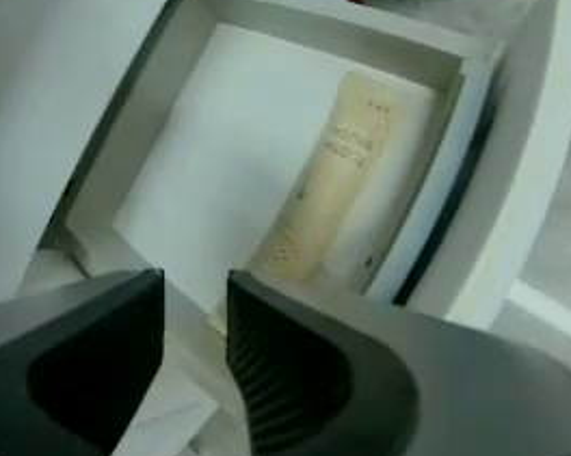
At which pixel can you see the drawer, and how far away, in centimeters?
(210,139), 26.3 centimeters

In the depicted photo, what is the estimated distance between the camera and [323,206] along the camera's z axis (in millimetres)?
224

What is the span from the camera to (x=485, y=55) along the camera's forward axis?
0.521 ft

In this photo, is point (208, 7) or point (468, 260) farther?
point (208, 7)

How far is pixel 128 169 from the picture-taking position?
26.6cm

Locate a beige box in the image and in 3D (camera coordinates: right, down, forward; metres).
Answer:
(351,178), at (0.044, -0.031, 0.219)

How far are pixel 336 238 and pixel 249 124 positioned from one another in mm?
111

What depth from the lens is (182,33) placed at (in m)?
0.225

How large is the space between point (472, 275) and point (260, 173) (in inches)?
6.47

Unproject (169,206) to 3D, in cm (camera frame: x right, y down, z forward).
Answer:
(-9.8, -1.6, 27.3)

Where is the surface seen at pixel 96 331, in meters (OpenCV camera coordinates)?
(-0.041, 0.026, 0.069)

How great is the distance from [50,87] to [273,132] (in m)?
0.169

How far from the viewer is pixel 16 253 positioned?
5.68 inches

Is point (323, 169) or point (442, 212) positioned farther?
point (323, 169)

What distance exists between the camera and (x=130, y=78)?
214mm

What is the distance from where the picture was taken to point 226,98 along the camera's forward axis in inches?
10.17

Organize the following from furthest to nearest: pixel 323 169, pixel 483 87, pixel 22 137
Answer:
pixel 323 169, pixel 483 87, pixel 22 137

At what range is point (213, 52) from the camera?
25.8cm

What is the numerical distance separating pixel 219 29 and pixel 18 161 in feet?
0.712
